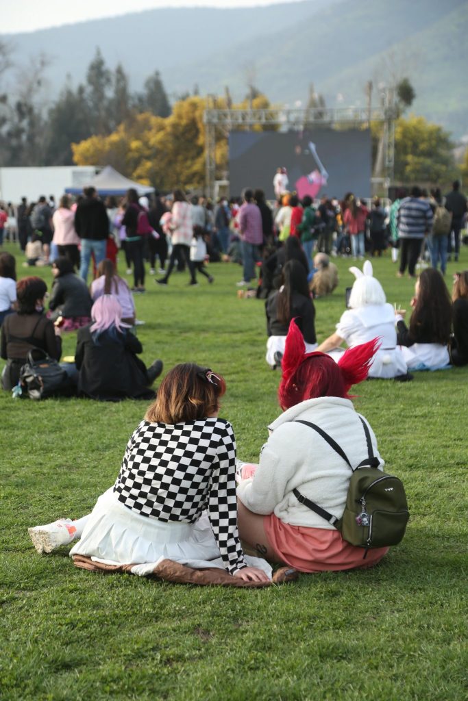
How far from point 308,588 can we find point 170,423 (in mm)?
986

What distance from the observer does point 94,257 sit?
14.9 m

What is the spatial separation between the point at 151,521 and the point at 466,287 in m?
5.65

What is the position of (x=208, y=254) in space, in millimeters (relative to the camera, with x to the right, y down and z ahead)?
(-728, -2763, 24750)

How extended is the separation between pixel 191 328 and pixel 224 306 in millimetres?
2387

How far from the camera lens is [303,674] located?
125 inches

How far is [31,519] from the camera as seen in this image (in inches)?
197

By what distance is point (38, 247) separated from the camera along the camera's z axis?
2345cm

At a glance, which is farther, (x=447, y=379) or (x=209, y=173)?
(x=209, y=173)

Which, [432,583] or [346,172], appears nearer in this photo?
[432,583]

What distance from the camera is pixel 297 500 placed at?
4.05 metres

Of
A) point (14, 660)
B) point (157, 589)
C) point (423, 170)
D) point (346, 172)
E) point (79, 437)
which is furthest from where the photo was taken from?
point (423, 170)

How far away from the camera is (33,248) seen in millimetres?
23406

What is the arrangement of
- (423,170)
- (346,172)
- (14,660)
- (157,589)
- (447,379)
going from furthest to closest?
1. (423,170)
2. (346,172)
3. (447,379)
4. (157,589)
5. (14,660)

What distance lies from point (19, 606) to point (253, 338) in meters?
7.82

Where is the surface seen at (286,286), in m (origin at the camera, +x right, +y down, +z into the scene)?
(0.54, -0.66, 8.87)

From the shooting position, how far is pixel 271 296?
9.39 metres

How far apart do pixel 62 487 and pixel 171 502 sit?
5.77 feet

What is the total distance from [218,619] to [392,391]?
16.2 ft

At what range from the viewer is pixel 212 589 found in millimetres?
3916

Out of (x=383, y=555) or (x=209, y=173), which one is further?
(x=209, y=173)

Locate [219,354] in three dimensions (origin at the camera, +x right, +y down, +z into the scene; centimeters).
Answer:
(-17, 5, 1031)

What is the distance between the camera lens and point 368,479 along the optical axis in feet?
12.6
